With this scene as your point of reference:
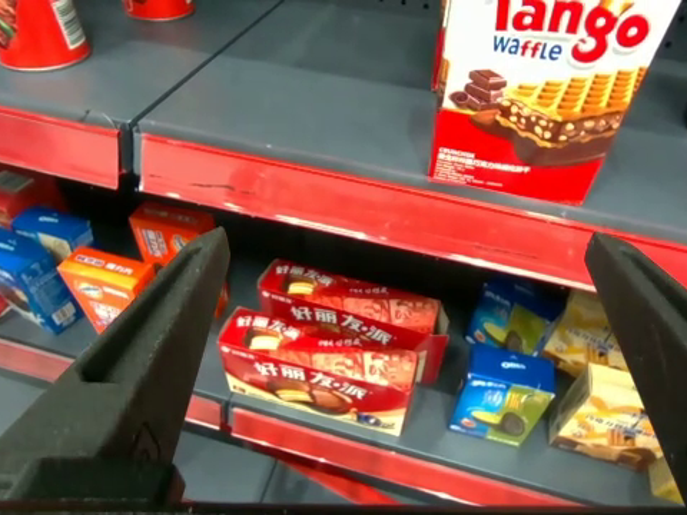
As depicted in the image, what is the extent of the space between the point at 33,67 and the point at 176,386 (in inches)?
14.93

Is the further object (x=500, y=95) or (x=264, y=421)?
(x=264, y=421)

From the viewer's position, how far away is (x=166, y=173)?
323 mm

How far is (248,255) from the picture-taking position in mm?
789

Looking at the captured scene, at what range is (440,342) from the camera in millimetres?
601

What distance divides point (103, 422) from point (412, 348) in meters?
0.537

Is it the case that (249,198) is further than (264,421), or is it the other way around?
(264,421)

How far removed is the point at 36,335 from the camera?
2.259 feet

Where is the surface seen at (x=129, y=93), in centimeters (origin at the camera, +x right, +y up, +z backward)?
(-15.7, 12.1, -35.5)

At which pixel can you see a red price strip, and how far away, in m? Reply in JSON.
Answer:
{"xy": [349, 193], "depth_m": 0.299}

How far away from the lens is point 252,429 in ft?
2.096

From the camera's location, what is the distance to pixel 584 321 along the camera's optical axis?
1.938ft

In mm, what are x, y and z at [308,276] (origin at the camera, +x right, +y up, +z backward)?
(-45, -26, -627)

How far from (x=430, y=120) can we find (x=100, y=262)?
0.414m

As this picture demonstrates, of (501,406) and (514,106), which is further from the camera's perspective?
(501,406)

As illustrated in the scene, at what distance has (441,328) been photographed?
1.985 feet

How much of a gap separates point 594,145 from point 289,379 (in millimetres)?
434

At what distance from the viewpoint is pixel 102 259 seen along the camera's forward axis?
554 millimetres
